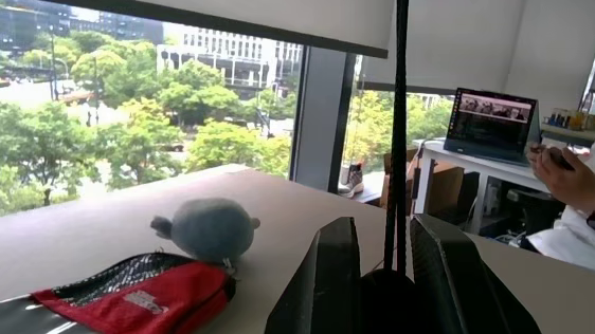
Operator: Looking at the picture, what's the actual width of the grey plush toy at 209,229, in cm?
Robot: Around 7.9 cm across.
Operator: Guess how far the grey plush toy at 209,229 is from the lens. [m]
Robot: About 0.404 m.
